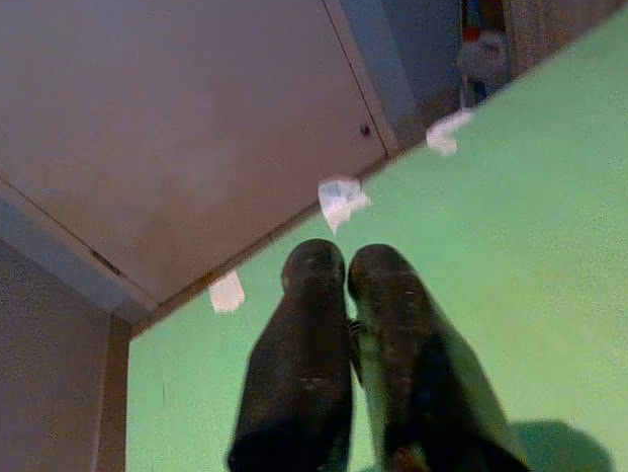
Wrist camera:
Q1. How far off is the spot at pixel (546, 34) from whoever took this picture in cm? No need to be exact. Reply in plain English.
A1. Maybe 74 centimeters.

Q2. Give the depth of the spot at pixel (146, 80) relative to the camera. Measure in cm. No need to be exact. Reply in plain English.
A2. Approximately 91 centimeters.

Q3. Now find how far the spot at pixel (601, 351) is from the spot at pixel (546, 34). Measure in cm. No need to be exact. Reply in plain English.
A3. approx 74 centimeters

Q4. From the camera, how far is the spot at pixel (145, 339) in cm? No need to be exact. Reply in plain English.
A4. Its depth is about 40 centimeters.

